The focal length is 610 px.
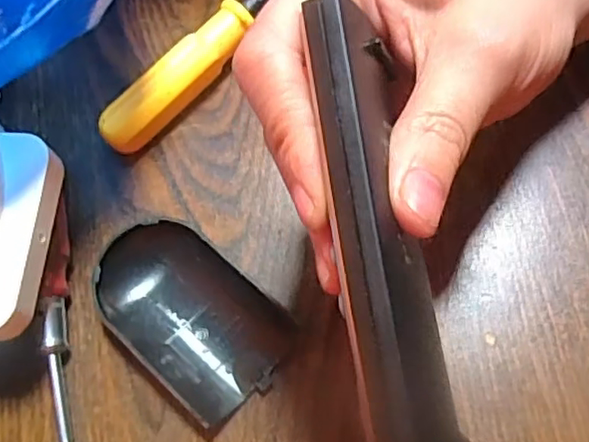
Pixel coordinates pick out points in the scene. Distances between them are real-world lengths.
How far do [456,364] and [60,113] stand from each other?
20.3 centimetres

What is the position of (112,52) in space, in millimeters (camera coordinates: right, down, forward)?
(-85, -78, 296)

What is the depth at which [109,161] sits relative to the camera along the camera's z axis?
273 millimetres

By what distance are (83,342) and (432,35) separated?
0.584ft

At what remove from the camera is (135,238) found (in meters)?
0.245

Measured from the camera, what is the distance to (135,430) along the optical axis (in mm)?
230

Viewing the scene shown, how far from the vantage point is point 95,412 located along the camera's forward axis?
233mm

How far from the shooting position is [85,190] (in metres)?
0.271

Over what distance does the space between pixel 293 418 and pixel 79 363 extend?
0.088 metres

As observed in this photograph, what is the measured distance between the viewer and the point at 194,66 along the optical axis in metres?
0.269

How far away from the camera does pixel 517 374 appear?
223mm

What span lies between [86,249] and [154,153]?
5.1 centimetres

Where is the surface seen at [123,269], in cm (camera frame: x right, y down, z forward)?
(-6.7, 2.0, 24.3)

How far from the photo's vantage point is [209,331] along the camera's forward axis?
0.785ft

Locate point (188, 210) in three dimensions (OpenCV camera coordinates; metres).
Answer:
(-0.045, -0.003, 0.262)

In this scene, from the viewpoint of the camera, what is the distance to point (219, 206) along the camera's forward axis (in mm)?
262

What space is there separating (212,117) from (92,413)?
5.32 inches

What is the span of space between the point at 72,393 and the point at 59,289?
4.1 centimetres
